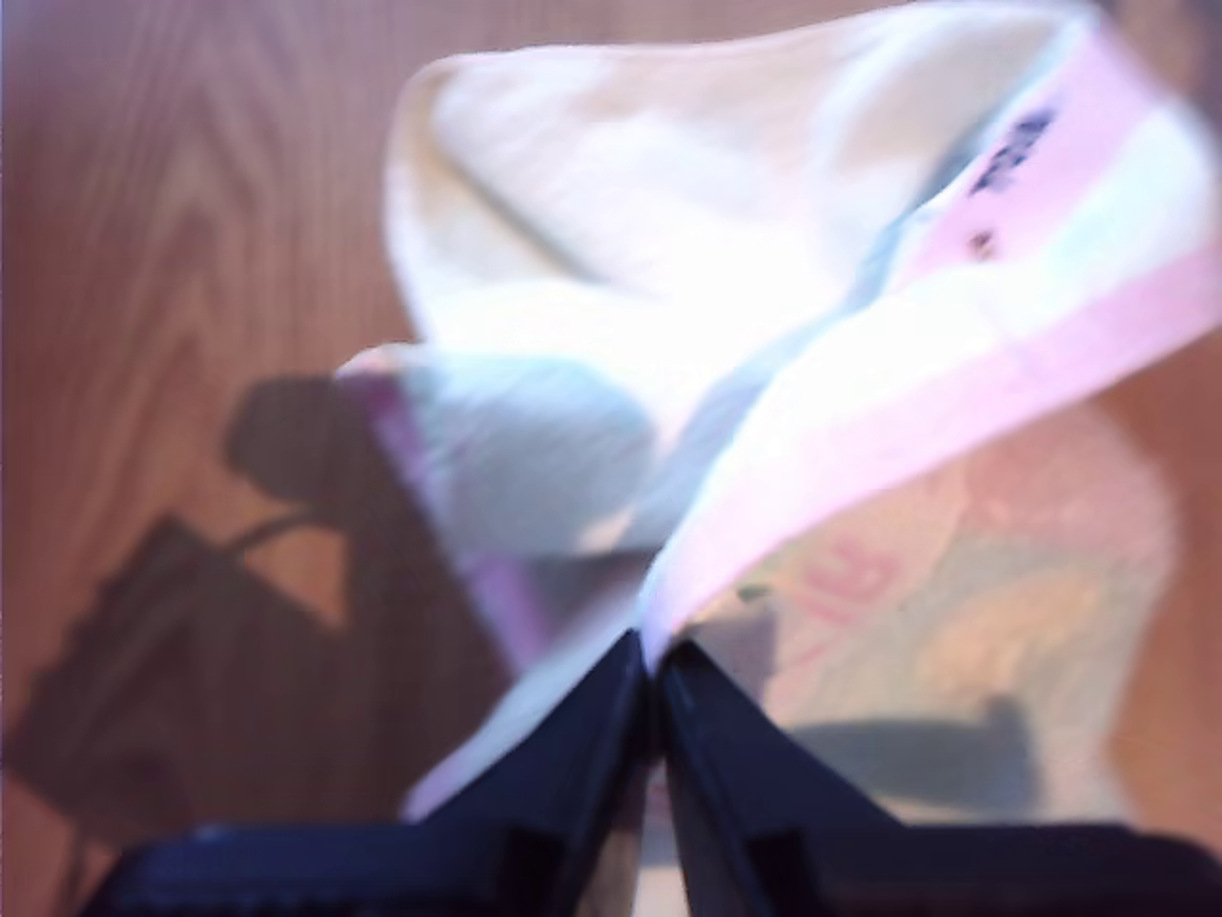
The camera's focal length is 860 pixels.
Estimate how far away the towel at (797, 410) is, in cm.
20.5
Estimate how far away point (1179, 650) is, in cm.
19.3
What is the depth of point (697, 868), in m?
0.101
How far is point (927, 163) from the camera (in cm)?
20.6
